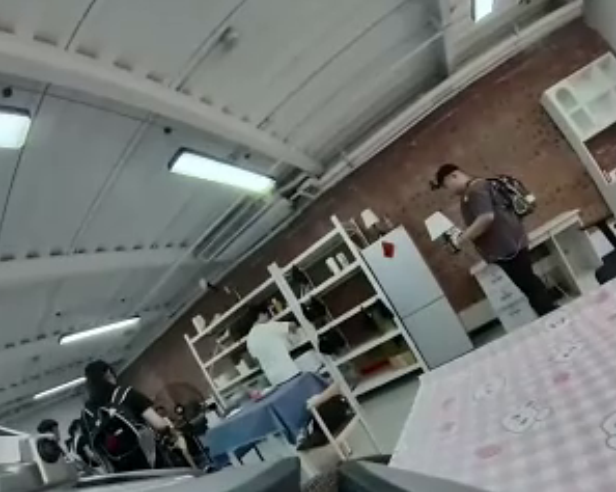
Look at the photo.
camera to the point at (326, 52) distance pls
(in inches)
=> Estimated at 95.9 inches.
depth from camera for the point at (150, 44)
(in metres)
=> Maybe 1.617 metres.
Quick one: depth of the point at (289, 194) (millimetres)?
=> It's roughly 3863 millimetres from the lens.
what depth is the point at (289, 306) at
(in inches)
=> Roughly 143.2 inches from the viewpoint.
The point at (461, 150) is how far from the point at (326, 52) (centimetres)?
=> The distance is about 188.2 centimetres.
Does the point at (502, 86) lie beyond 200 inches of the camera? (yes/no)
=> No
